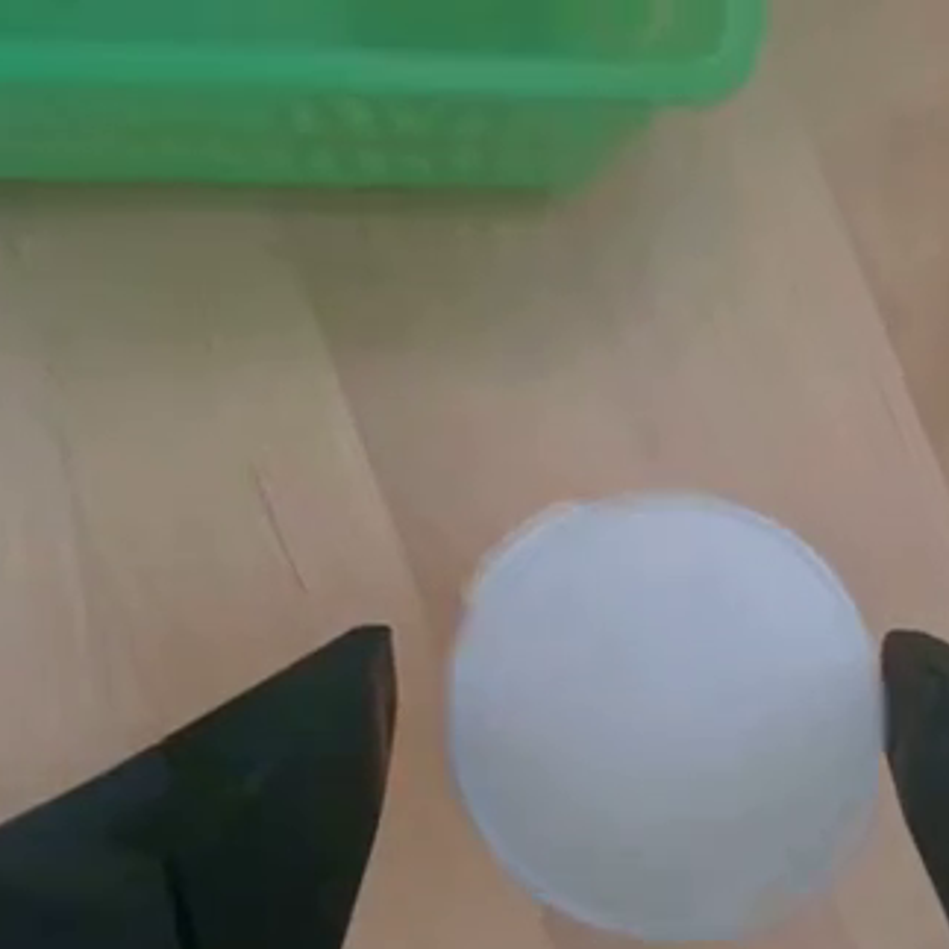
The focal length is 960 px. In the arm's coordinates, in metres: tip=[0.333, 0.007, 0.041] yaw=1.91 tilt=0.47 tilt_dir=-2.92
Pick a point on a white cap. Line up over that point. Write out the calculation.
White cap: pixel (662, 659)
Where the gripper would land: (635, 690)
Gap right in the picture ≈ 0.000 m
Gap up in the picture ≈ 0.003 m
Picture right, in the arm's axes = (cos(yaw), sin(yaw)) = (cos(1.91), sin(1.91)) = (-0.333, 0.943)
Picture up, in the arm's axes = (-sin(yaw), cos(yaw)) = (-0.943, -0.333)
Move = gap right * picture right + gap up * picture up = 0.000 * (-0.333, 0.943) + 0.003 * (-0.943, -0.333) = (-0.003, -0.001) m
Goal = tip + move = (0.333, 0.007) + (-0.003, -0.001) = (0.330, 0.006) m
Distance to move = sqrt((-0.003)^2 + (-0.001)^2) = 0.003 m
Lined up before moving (within 0.02 m)? 0.003 < 0.02, so yes
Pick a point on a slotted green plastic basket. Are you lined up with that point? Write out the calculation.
Slotted green plastic basket: pixel (330, 92)
Where the gripper would land: (635, 690)
Gap right in the picture ≈ -0.036 m
Gap up in the picture ≈ 0.067 m
Picture right, in the arm's axes = (cos(yaw), sin(yaw)) = (cos(1.91), sin(1.91)) = (-0.333, 0.943)
Picture up, in the arm's axes = (-sin(yaw), cos(yaw)) = (-0.943, -0.333)
Move = gap right * picture right + gap up * picture up = -0.036 * (-0.333, 0.943) + 0.067 * (-0.943, -0.333) = (-0.051, -0.056) m
Goal = tip + move = (0.333, 0.007) + (-0.051, -0.056) = (0.282, -0.049) m
Distance to move = sqrt((-0.051)^2 + (-0.056)^2) = 0.076 m
Lined up (within 0.02 m)? 0.076 >= 0.02, so no
